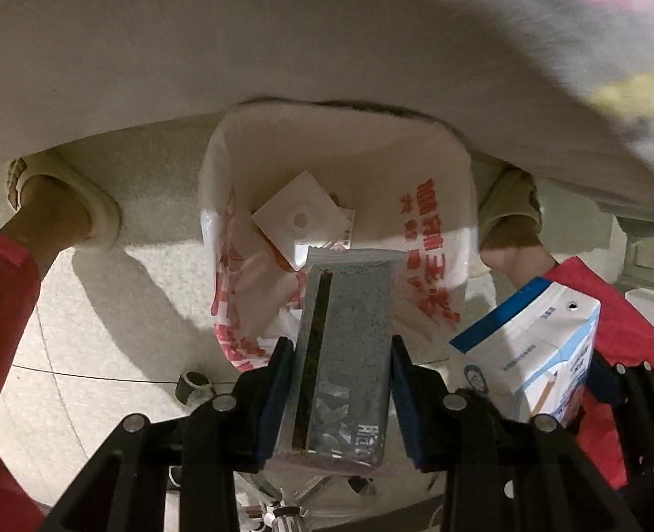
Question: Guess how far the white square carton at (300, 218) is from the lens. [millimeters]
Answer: 396

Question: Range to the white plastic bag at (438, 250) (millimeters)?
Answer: 298

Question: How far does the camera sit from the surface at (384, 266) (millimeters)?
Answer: 127

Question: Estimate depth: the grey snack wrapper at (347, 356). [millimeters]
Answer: 105

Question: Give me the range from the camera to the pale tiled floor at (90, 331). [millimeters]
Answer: 384

